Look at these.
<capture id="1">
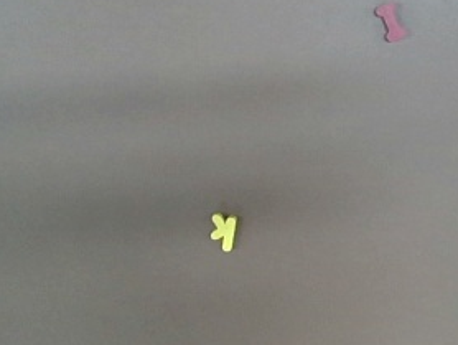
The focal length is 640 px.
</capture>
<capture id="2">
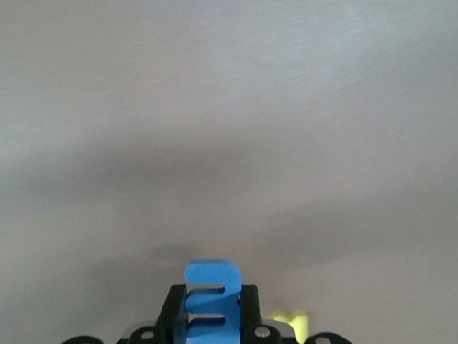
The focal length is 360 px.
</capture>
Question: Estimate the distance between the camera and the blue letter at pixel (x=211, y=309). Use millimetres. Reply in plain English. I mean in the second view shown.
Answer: It's 149 mm away.

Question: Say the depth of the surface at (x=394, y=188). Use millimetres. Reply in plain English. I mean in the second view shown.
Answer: Around 197 mm.

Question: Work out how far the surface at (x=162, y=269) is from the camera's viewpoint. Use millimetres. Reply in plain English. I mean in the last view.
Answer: Roughly 206 mm.

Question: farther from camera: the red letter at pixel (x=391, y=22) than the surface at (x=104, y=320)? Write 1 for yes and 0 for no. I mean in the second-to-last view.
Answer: 0

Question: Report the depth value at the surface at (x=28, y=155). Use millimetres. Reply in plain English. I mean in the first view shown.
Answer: That's 628 mm.

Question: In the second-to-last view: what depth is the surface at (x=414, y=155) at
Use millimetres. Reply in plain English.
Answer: Approximately 559 mm.

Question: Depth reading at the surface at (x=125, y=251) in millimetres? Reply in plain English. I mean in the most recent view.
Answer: The depth is 205 mm.

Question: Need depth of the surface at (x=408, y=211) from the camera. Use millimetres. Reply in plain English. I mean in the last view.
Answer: Approximately 199 mm.

